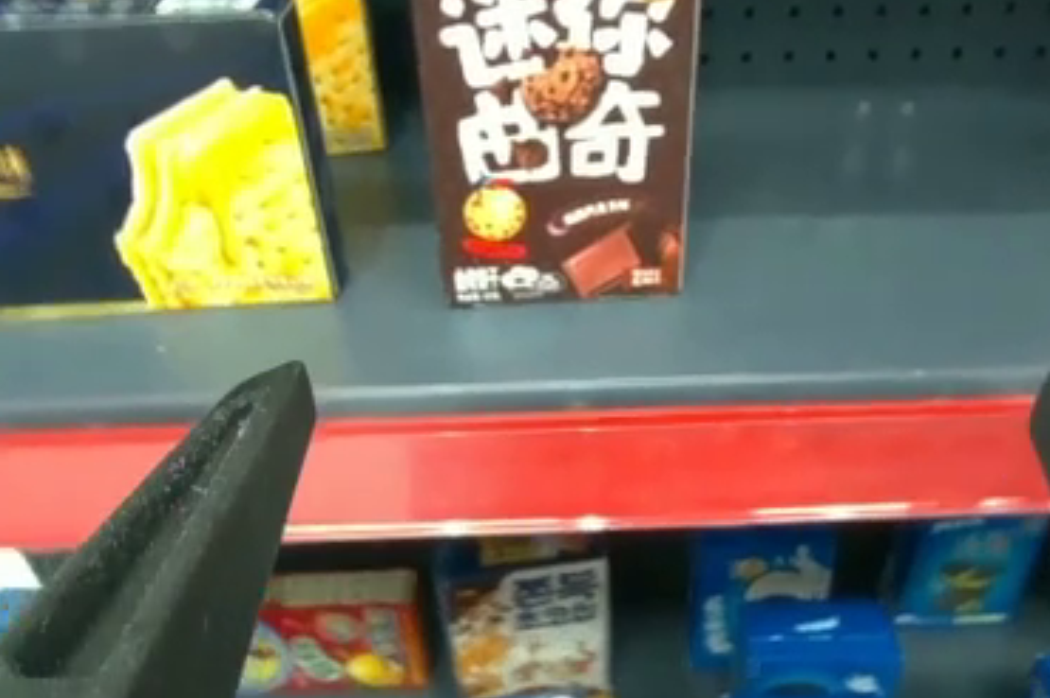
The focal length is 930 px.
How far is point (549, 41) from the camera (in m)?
0.280
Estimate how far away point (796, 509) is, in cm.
30.9
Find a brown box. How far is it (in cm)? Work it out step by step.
Location: (557, 12)
Opposite edges: (427, 117), (691, 117)
Size in the image = 691 - 427 = 264 px
Physical size ≈ 8.5 cm
Distance = focal length × physical size / size in the image = 930 × 8.5 / 264 = 29.9 cm
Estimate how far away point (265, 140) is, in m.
0.295
